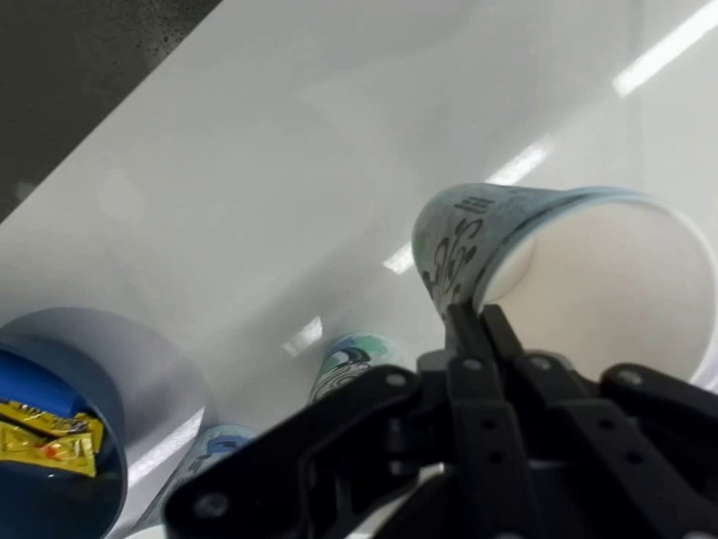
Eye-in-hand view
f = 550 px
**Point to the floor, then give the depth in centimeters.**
(9, 134), 121.3cm

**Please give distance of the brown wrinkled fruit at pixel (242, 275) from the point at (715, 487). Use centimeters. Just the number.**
not visible

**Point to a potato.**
not in this picture

